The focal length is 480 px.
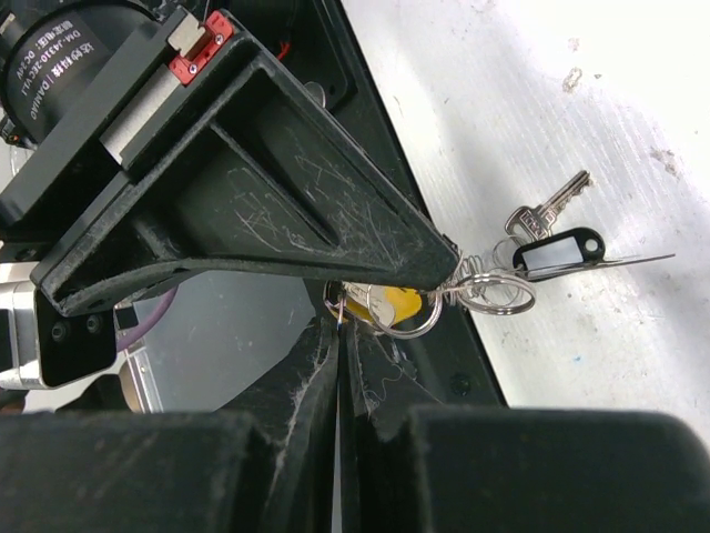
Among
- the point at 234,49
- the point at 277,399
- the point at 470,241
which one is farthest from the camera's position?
the point at 470,241

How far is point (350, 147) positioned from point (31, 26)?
0.102m

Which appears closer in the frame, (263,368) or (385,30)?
(385,30)

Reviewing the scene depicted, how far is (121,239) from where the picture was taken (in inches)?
5.68

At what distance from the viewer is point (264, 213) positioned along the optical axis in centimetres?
14.6

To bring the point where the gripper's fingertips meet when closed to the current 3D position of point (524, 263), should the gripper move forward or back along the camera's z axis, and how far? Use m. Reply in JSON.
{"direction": "forward", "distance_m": 0.121}

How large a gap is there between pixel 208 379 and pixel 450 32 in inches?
17.23

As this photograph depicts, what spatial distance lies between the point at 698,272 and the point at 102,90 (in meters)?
0.243

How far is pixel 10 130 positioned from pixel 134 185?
0.065 metres

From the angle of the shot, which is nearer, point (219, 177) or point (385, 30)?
point (219, 177)

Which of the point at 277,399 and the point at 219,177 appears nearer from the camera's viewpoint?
the point at 277,399

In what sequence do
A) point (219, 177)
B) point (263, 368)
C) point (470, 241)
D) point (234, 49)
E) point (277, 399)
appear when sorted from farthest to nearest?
1. point (263, 368)
2. point (470, 241)
3. point (219, 177)
4. point (234, 49)
5. point (277, 399)

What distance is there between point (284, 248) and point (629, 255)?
0.582 feet

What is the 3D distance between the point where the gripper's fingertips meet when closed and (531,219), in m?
0.160

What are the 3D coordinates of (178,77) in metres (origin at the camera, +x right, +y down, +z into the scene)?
(-0.047, -0.050, 0.125)

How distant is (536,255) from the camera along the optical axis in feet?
0.870

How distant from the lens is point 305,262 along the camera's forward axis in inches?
5.71

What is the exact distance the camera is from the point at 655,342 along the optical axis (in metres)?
0.231

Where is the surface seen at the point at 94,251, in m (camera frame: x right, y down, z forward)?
(-0.077, -0.004, 0.141)

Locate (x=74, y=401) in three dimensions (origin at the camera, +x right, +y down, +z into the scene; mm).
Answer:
(-567, 273, 958)

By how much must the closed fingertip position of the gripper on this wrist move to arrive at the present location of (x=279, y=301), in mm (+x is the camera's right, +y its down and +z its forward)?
(-63, 13, 284)

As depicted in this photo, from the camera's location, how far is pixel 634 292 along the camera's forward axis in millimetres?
234

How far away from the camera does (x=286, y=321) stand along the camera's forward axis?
1.406ft

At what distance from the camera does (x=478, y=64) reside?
273mm

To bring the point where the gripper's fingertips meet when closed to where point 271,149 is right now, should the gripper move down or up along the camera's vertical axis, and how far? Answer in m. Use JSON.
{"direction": "up", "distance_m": 0.053}

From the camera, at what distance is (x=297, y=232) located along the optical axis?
0.474 feet

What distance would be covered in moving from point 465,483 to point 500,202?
10.28 inches
